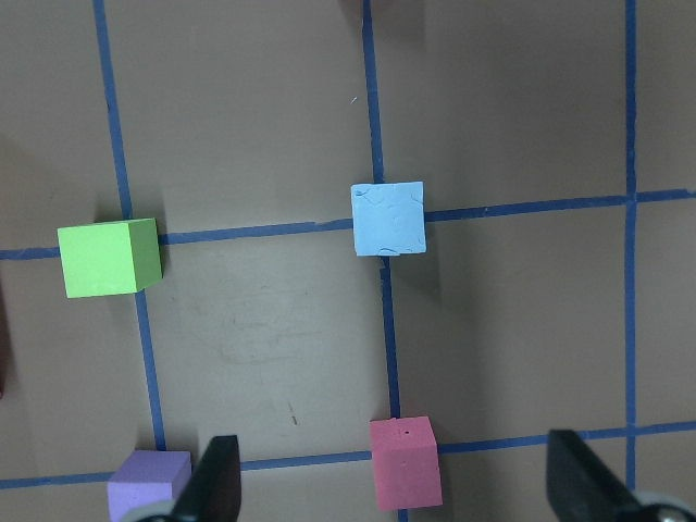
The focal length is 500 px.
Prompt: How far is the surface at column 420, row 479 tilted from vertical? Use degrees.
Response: 89

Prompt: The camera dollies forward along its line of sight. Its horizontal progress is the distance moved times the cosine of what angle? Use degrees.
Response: 82

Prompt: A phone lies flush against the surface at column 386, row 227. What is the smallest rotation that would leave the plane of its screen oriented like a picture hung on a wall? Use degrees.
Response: 88

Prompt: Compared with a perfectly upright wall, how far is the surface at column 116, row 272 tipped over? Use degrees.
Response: 89

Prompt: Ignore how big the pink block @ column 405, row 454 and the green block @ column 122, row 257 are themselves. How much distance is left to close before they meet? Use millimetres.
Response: 244

